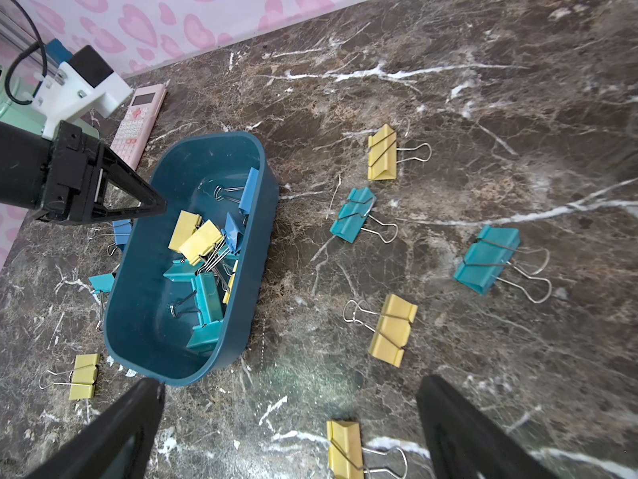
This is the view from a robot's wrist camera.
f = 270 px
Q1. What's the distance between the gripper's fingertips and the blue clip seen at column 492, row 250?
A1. 20.6 centimeters

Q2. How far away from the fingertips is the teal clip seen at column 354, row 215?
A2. 19.5 centimeters

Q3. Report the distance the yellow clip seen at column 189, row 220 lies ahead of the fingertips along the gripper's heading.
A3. 26.4 centimeters

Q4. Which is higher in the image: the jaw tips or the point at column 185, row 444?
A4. the jaw tips

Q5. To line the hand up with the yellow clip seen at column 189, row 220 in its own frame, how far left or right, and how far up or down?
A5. left by 13.0 centimeters / down by 4.8 centimeters

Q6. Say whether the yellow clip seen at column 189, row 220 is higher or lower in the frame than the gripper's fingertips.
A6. higher

